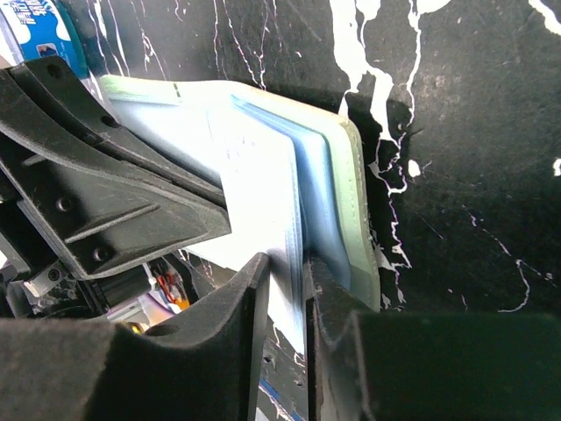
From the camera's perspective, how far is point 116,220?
181 millimetres

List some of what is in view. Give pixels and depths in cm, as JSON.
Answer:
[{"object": "pale card", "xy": [257, 175], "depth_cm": 13.4}]

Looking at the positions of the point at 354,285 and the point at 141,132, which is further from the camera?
the point at 141,132

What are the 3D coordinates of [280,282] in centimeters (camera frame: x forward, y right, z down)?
(14.7, 0.0, 2.8)

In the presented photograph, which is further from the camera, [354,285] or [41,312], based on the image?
[41,312]

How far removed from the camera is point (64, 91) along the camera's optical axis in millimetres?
186

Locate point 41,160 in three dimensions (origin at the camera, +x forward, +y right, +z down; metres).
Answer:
(0.174, -0.106, -0.022)

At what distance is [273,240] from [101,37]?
0.718 ft

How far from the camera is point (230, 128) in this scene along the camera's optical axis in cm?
13.9

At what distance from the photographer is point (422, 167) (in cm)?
9.8

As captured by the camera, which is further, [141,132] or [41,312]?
[41,312]

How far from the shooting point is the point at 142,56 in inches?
8.79

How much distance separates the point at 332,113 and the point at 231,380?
0.080m

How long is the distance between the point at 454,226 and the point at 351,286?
0.145ft

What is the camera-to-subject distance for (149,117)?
18.0cm

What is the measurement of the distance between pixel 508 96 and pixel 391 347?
0.064m

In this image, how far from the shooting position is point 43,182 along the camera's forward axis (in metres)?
0.178

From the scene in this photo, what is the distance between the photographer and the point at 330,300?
0.301 ft
